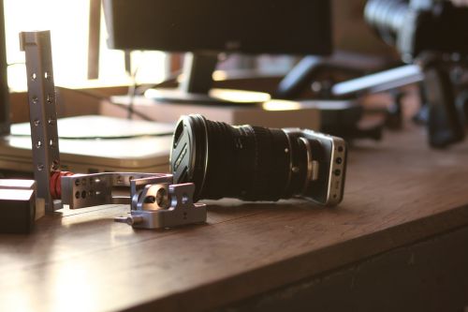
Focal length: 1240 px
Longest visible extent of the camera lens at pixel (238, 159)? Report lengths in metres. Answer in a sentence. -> The object referred to as the camera lens at pixel (238, 159) is roughly 0.14 meters long.
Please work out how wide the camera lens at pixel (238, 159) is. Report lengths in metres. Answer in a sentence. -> For the camera lens at pixel (238, 159), the width is 0.07 meters.
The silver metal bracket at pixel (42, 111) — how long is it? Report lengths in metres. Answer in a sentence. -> End to end, the silver metal bracket at pixel (42, 111) spans about 0.17 meters.
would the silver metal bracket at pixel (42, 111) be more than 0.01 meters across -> yes
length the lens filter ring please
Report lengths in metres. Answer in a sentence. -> Taking its longest dimension, the lens filter ring measures about 0.08 meters.
